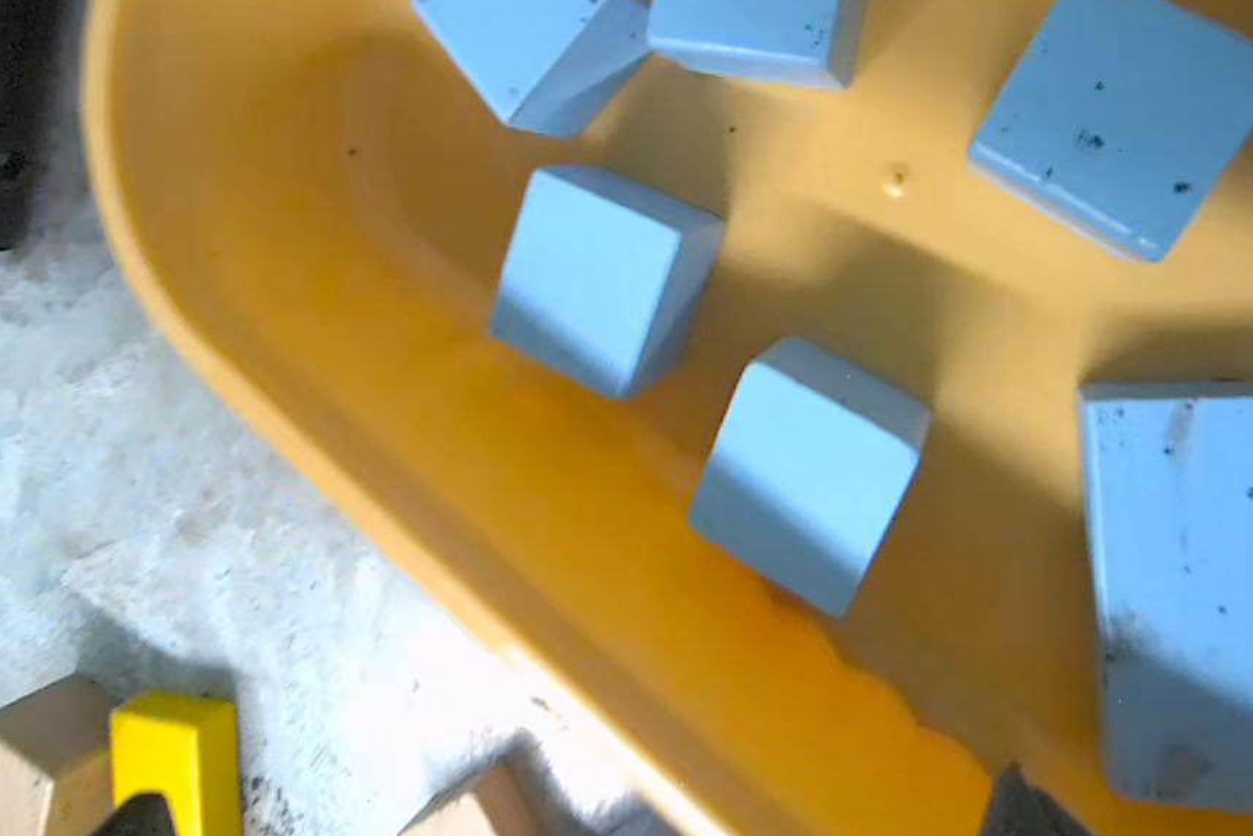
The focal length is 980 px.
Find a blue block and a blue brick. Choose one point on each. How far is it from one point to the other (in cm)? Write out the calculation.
Blue block: pixel (1133, 102), depth ≈ 13.6 cm
Blue brick: pixel (1199, 490), depth ≈ 14.8 cm
Gap across the image ≈ 5.5 cm
Depth gap = 14.8 - 13.6 = 1.2 cm
Straight-line distance = sqrt(gap across the image^2 + depth gap^2) = sqrt(5.5^2 + 1.2^2) = 5.6 cm
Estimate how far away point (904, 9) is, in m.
0.17
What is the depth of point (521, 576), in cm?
15.0
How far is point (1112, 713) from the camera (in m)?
0.16
